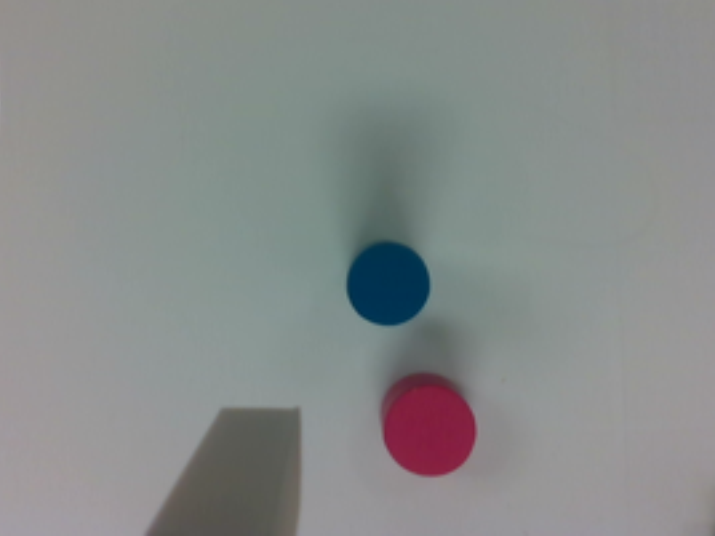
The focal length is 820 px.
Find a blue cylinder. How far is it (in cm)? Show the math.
Location: (390, 284)
Opposite edges: (388, 241), (388, 324)
Apparent span = 324 - 241 = 83 px
True span: about 2.9 cm
Depth = focal length * true span / apparent span = 820 * 2.9 / 83 = 28.7 cm
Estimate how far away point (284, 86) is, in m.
0.34
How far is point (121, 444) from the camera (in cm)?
33.9
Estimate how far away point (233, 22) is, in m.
0.34
